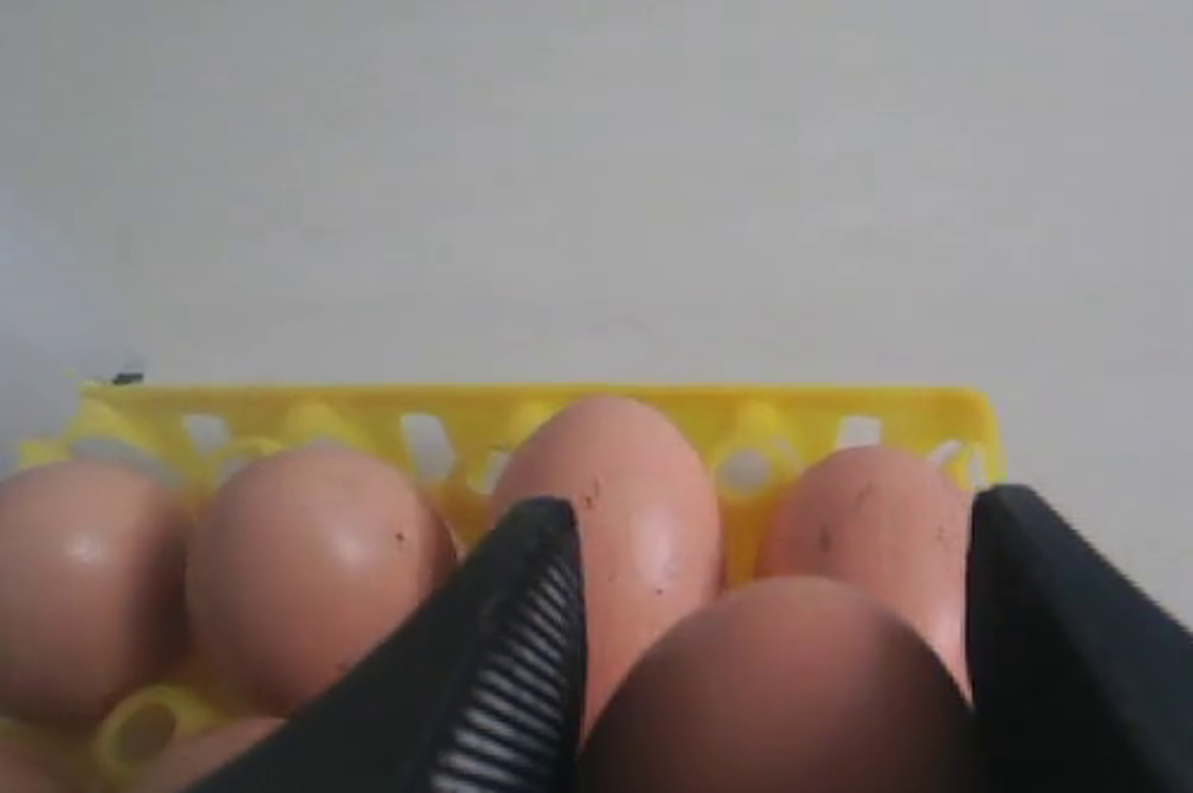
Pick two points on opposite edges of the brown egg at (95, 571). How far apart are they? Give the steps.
Actual span ≈ 4.2 cm
Edge pixels: (95, 461), (95, 720)
Span in pixels = 720 - 461 = 259 px
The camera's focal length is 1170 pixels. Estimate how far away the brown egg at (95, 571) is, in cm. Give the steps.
Distance from the camera = focal length · actual span / span in pixels = 1170 · 4.2 / 259 = 19.0 cm
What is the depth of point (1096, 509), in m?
0.263
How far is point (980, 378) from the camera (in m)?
0.285
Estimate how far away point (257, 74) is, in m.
0.359
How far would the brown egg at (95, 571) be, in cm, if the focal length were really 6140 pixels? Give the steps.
Distance from the camera = focal length · actual span / span in pixels = 6140 · 4.2 / 259 = 99.6 cm
